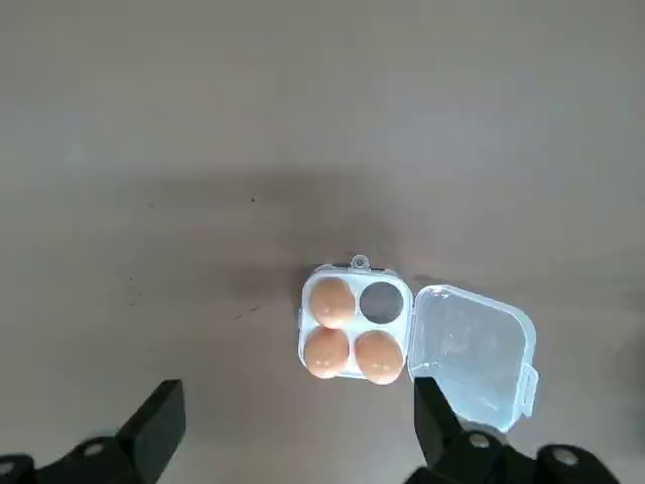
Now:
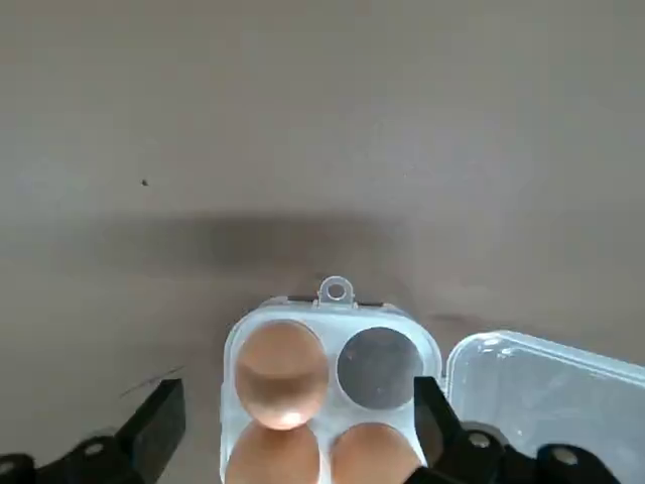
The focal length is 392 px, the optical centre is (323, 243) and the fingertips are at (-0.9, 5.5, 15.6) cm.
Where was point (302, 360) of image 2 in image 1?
[341, 297]
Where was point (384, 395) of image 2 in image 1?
[383, 316]
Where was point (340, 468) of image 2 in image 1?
[359, 352]
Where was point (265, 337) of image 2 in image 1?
[323, 285]
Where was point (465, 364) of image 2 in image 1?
[424, 301]
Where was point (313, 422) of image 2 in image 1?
[347, 328]
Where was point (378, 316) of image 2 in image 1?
[381, 276]
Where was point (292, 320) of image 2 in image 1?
[337, 277]
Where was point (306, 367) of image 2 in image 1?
[344, 301]
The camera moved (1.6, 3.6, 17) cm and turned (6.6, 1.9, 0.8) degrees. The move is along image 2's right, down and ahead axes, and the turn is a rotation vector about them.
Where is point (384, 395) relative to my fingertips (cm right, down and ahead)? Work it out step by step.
Match in image 1: (383, 316)
Lens distortion: small
Without the rotation = (383, 316) rotated by (-6.6, -1.9, -0.8) degrees = (373, 363)
Parallax in y = 363 - 395 = -32 px
Pixels from centre = 363 - 243 = 120 px
Depth = (focal length × move down - pixels from centre × move ahead) / parallax = (392 × 3.6 - 120 × 17) / (-32) = (1411.2 - 2040) / (-32) = -628.8 / (-32) = 19.6 cm
Right of the camera = (x - centre x) × depth / focal length = (384 - 323) × 19.6 / 392 = 3.1 cm
Down from the camera = (y - centre y) × depth / focal length = (395 - 243) × 19.6 / 392 = 7.6 cm
Offset = (right, down, depth) - fingertips = (3.1, 7.6, 19.6) - (-0.9, 5.5, 15.6) = (4.0, 2.1, 4.0) cm
If I closed now, would that point be between the fingertips? no
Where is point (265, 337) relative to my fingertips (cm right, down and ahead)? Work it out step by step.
Match in image 1: (323, 285)
Lens distortion: small
Without the rotation = (323, 285) rotated by (-6.6, -1.9, -0.8) degrees = (311, 332)
Parallax in x = 311 - 265 = 46 px
Pixels from centre = 311 - 323 = -12 px
Depth = (focal length × move right - pixels from centre × move ahead) / parallax = (392 × 1.6 - (-12) × 17) / 46 = (627.2 - (-204)) / 46 = 831.2 / 46 = 18.1 cm
Right of the camera = (x - centre x) × depth / focal length = (265 - 323) × 18.1 / 392 = -2.7 cm
Down from the camera = (y - centre y) × depth / focal length = (337 - 243) × 18.1 / 392 = 4.3 cm
Offset = (right, down, depth) - fingertips = (-2.7, 4.3, 18.1) - (-0.9, 5.5, 15.6) = (-1.8, -1.2, 2.5) cm
If I closed now, would that point be between the fingertips? no
